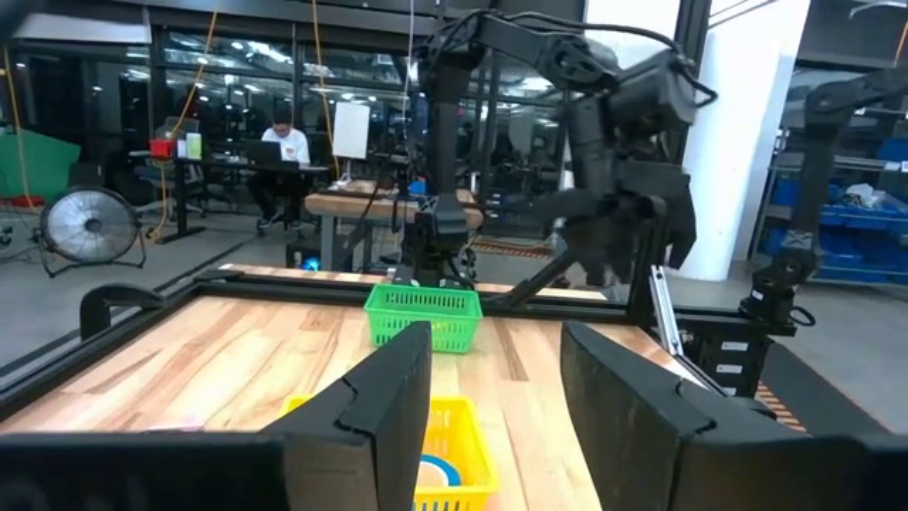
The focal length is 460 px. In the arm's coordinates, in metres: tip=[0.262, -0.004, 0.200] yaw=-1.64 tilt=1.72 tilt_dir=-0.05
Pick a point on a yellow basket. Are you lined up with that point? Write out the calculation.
Yellow basket: at (475, 440)
Spot straight below the gripper: below the picture
Offset right in the picture ≈ 0.018 m
Offset up in the picture ≈ 0.217 m
Picture right, in the arm's axes = (cos(yaw), sin(yaw)) = (cos(-1.64), sin(-1.64)) = (-0.069, -0.998)
Picture up, in the arm's axes = (-sin(yaw), cos(yaw)) = (0.998, -0.069)
Move = offset right × picture right + offset up × picture up = 0.018 × (-0.069, -0.998) + 0.217 × (0.998, -0.069) = (0.215, -0.033) m
Target = tip + move = (0.262, -0.004) + (0.215, -0.033) = (0.477, -0.037) m
Distance to move = √(0.215² + (-0.033)²) = 0.218 m
Lined up (within 0.02 m)? 0.218 ≥ 0.02, so no
